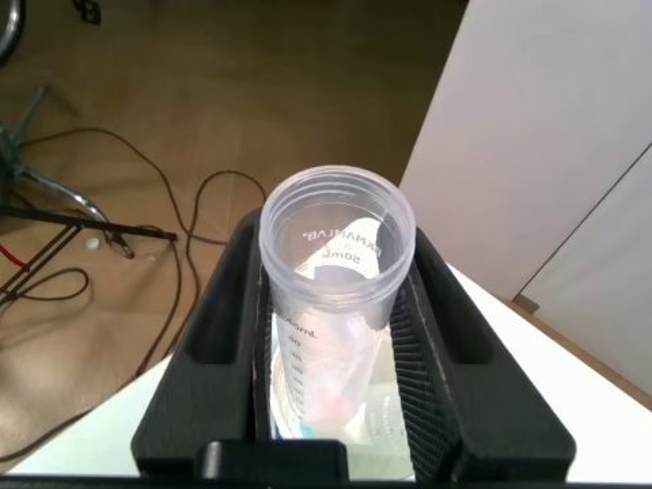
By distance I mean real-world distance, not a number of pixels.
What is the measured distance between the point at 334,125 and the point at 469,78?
94.7cm

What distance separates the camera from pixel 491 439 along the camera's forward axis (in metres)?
0.068

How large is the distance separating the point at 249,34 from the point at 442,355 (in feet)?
7.772

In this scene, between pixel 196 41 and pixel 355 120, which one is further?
pixel 196 41

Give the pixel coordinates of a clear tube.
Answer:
(336,294)

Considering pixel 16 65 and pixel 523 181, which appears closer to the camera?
pixel 523 181

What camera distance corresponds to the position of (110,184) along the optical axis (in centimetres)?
140.6

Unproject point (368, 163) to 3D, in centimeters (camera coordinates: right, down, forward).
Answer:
(15.5, -30.1, 165.6)

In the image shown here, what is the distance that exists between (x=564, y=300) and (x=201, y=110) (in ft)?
4.624

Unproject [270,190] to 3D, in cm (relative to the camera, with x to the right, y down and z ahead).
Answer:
(-19.0, -18.3, 149.1)

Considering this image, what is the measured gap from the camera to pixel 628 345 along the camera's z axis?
1080 mm

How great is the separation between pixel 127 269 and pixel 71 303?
0.542 ft

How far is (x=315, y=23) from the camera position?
90.70 inches

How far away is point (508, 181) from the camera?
3.248 feet

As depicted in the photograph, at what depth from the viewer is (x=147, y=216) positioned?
134.1 cm

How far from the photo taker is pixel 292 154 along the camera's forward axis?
163.1 centimetres

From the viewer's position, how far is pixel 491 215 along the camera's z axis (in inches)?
41.85

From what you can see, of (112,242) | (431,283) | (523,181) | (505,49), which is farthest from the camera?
(112,242)
